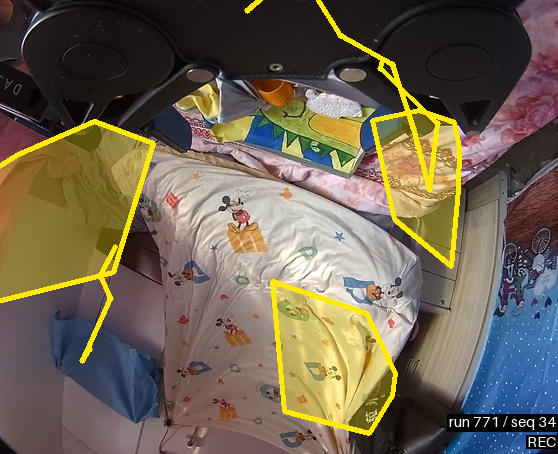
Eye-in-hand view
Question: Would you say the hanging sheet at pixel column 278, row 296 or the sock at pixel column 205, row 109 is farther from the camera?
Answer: The hanging sheet.

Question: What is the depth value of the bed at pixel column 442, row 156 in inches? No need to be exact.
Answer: It's about 17in away.

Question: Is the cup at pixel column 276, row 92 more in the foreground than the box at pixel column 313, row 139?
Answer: Yes.

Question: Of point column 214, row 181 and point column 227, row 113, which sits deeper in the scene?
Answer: That would be point column 214, row 181.

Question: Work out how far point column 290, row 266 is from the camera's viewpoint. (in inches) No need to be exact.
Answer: It's roughly 30in from the lens.

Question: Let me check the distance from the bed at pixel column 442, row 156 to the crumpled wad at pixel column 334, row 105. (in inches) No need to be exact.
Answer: I get 9in.

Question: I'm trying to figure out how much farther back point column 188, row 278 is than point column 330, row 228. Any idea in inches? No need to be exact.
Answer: The gap is 10in.

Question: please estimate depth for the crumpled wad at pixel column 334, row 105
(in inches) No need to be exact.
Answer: I'd say 17in.

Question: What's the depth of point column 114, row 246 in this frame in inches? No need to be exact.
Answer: Somewhere near 56in.

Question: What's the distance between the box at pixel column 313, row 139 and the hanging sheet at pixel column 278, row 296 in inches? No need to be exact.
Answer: I get 22in.

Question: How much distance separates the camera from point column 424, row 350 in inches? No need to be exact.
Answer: I'd estimate 38in.

